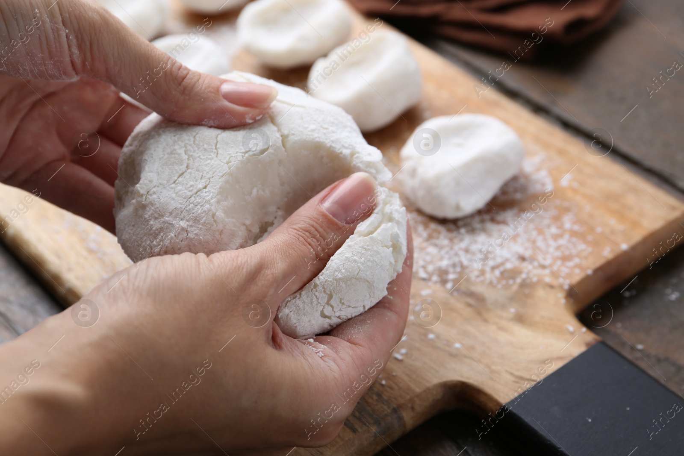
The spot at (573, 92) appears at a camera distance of 34.3 cm.
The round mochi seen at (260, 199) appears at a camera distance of 22.9 cm.
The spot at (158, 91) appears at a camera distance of 22.2 cm.
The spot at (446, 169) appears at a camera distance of 28.5 cm.
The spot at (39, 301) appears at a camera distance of 27.1 cm.
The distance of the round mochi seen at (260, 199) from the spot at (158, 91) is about 4.1 cm.
